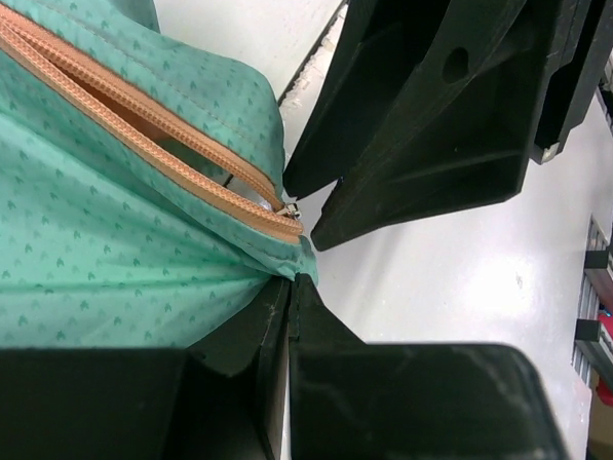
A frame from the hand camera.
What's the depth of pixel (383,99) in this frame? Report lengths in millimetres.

154

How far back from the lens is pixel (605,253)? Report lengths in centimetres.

58.1

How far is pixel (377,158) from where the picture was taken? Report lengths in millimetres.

132

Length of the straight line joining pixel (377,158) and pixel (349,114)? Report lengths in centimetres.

3.2

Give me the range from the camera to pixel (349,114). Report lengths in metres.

0.155

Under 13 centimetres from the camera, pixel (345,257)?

no

